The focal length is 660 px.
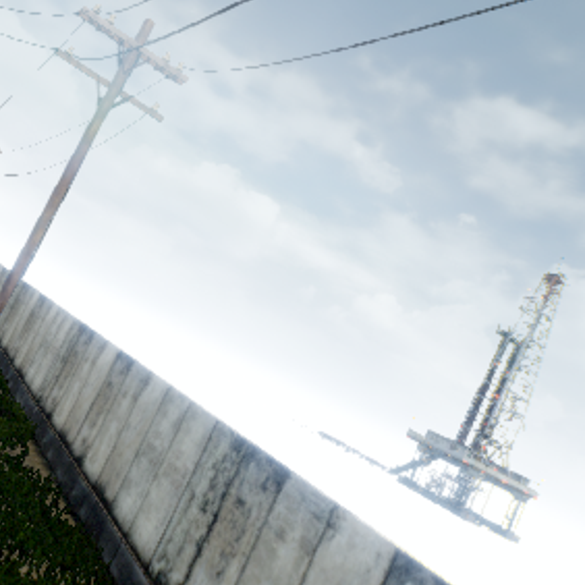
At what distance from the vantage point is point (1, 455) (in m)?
15.8

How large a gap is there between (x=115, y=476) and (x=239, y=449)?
4452 mm

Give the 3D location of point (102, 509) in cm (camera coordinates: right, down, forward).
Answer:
(-418, 467, 1418)

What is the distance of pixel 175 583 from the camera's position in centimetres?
1121

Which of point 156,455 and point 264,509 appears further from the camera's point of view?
point 156,455

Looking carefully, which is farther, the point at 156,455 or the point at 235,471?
the point at 156,455

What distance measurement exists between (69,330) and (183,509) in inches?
444

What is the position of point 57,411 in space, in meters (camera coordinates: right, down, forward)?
(-7.03, 3.51, 19.01)

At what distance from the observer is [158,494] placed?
505 inches

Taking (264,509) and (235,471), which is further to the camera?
(235,471)

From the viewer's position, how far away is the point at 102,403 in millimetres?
16757

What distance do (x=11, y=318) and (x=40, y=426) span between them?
1103 centimetres

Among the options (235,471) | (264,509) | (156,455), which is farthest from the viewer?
(156,455)

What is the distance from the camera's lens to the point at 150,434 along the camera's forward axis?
556 inches

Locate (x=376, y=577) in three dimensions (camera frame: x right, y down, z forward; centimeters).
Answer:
(92, 338, 838)

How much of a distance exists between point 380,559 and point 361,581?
1.24 feet

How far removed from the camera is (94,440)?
1614cm

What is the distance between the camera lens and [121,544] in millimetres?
12973

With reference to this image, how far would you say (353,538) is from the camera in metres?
8.88

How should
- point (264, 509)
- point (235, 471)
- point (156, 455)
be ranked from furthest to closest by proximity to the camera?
point (156, 455)
point (235, 471)
point (264, 509)

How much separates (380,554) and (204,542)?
378 centimetres

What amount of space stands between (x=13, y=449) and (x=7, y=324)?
1307 centimetres

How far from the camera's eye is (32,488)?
1475 cm
